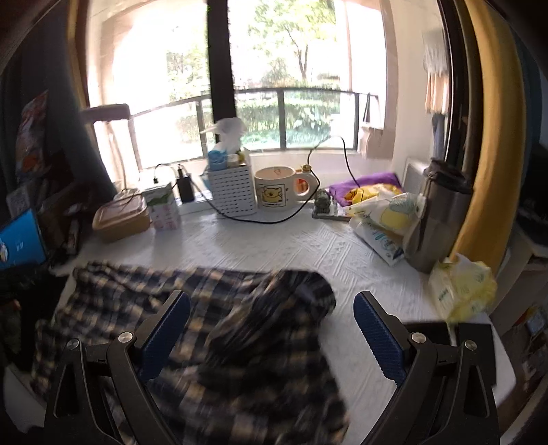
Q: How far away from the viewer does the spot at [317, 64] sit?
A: Approx. 57.9 in.
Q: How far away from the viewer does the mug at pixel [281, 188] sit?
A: Approx. 17.7 in.
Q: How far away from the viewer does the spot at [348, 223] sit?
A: Approx. 16.4 in.
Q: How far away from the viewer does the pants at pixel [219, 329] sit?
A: Approx. 7.2 in.
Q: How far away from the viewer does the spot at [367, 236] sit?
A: Approx. 13.7 in.
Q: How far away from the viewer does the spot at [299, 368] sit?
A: Approx. 6.1 in.
